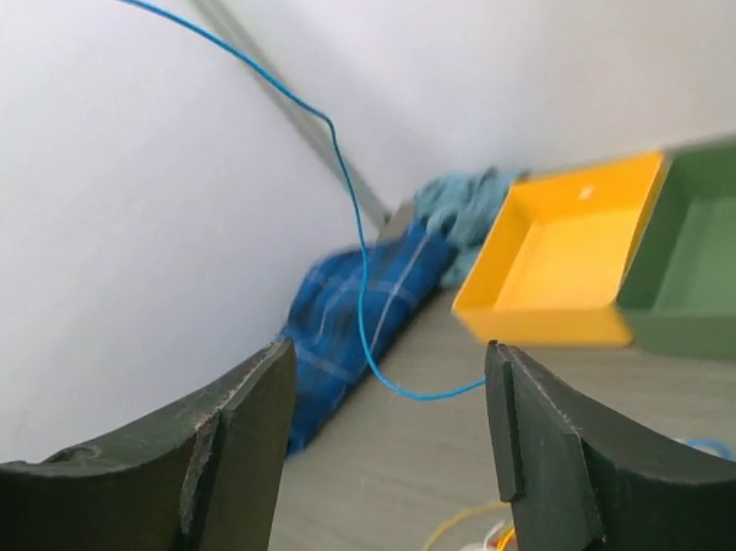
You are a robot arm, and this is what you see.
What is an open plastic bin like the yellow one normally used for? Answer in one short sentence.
It is normally used for storing and sorting small items.
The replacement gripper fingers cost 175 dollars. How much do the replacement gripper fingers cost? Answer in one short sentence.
The replacement gripper fingers cost 175 dollars.
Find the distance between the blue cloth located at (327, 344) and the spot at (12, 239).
About 39.6 cm.
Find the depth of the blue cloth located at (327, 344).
About 71.1 cm.
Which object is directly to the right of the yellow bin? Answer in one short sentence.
A green bin is directly to the right of the yellow bin.
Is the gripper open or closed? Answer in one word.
Open
